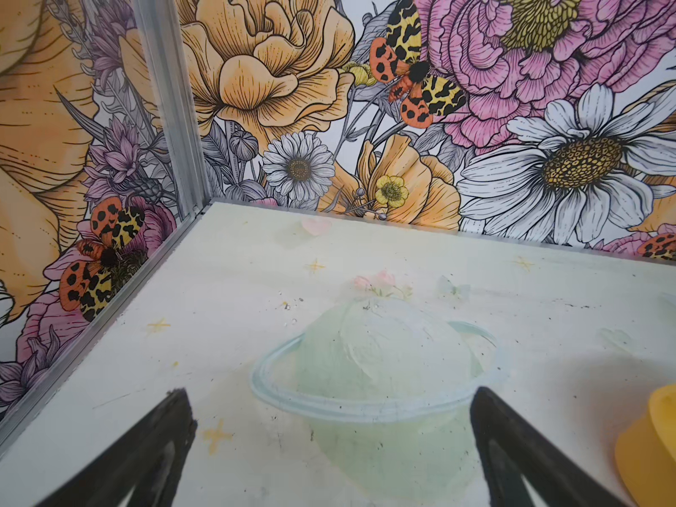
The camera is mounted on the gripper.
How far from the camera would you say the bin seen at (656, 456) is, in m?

About 0.215 m

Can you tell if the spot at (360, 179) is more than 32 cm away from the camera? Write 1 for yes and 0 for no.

1

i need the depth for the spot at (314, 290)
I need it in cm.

About 37.7 cm

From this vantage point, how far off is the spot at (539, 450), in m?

About 0.069 m

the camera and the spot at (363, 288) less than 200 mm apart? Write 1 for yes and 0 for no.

0

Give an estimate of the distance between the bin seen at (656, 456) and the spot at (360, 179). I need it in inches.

About 17.3 in

